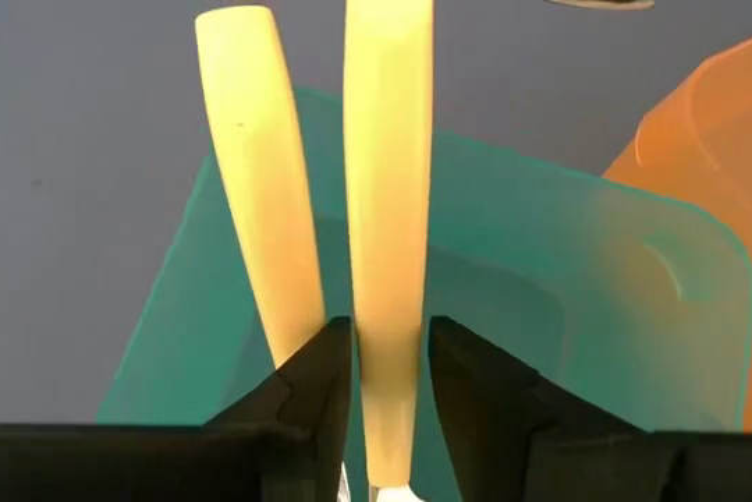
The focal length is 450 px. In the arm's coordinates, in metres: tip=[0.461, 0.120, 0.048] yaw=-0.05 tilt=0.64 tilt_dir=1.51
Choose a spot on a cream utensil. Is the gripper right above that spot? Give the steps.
Cream utensil: at (385, 237)
Spot straight below the gripper: (388, 334)
Error right in the image ≈ -0.004 m
Error up in the image ≈ 0.013 m
Image right, in the arm's axes = (cos(yaw), sin(yaw)) = (cos(-0.05), sin(-0.05)) = (0.999, -0.050)
Image up, in the arm's axes = (-sin(yaw), cos(yaw)) = (0.050, 0.999)
Move = error right × image right + error up × image up = -0.004 × (0.999, -0.050) + 0.013 × (0.050, 0.999) = (-0.003, 0.013) m
Goal = tip + move = (0.461, 0.120) + (-0.003, 0.013) = (0.458, 0.133) m
Length of the move = √((-0.003)² + 0.013²) = 0.013 m
Lined up (within 0.02 m)? 0.013 < 0.02, so yes
